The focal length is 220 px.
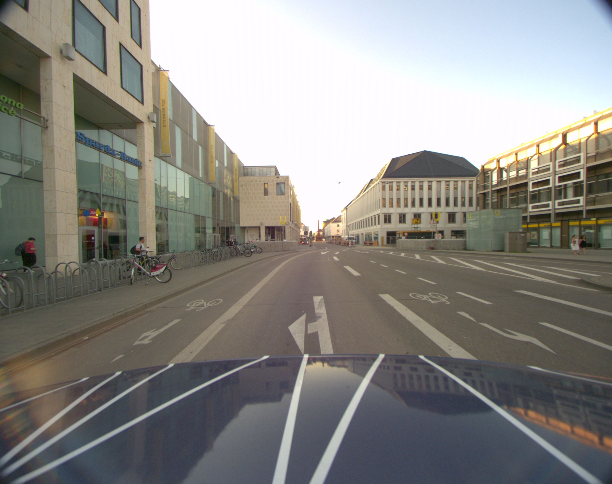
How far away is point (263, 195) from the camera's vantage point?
145 feet

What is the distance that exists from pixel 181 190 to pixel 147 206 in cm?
1064

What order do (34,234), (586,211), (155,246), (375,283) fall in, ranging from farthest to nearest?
(586,211) > (155,246) > (34,234) > (375,283)

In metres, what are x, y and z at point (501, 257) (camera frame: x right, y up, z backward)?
(14.10, -1.12, -16.09)

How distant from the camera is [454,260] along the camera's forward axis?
13.8 m

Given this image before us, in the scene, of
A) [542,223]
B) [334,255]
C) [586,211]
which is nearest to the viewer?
[334,255]

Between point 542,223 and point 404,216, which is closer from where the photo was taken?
point 542,223

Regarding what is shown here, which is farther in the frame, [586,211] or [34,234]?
[586,211]

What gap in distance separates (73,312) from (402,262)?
1341cm

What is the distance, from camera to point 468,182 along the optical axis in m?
43.7

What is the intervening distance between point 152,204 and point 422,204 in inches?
1890

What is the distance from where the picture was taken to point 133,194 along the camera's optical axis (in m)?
17.6

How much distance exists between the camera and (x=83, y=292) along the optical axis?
24.4 feet

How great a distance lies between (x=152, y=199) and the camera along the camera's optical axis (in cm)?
1497

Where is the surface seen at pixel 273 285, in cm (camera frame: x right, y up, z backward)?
(-117, -153, -799)

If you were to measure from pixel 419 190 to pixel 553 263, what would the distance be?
113 feet

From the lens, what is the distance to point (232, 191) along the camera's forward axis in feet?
131

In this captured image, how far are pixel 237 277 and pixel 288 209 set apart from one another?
35.4 metres

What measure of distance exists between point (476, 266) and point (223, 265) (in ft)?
44.8

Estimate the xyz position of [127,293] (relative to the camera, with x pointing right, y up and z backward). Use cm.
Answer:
(-565, -162, -712)

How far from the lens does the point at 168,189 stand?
21.9 metres

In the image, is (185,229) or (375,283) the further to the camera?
(185,229)

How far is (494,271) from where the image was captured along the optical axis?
9.29 m
